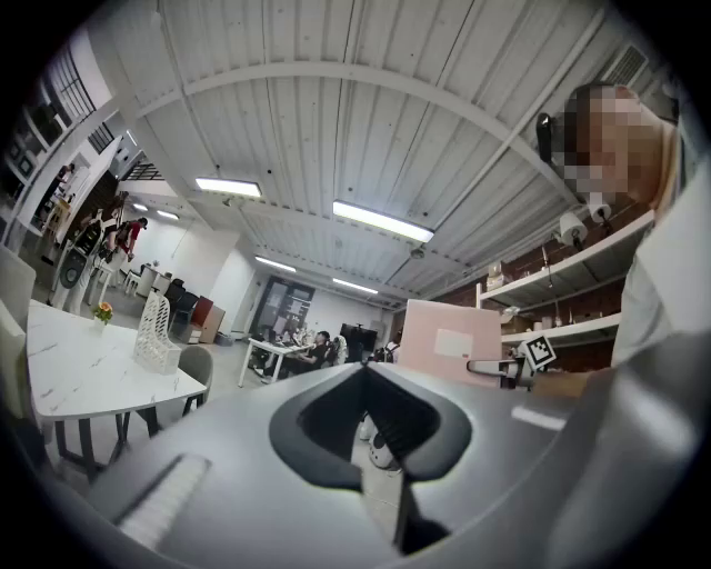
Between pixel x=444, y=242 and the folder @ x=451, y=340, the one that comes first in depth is the folder @ x=451, y=340.
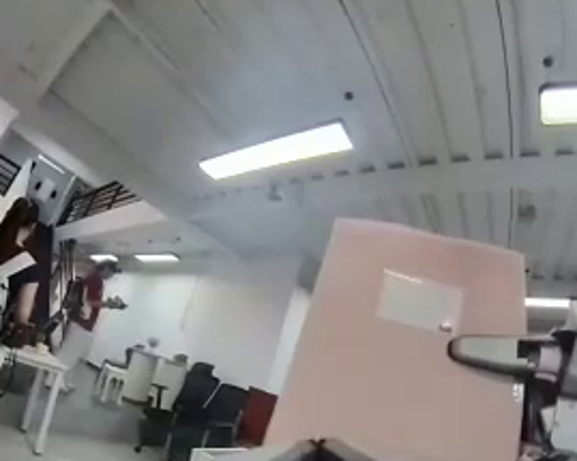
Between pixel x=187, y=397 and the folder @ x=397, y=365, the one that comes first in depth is the folder @ x=397, y=365.
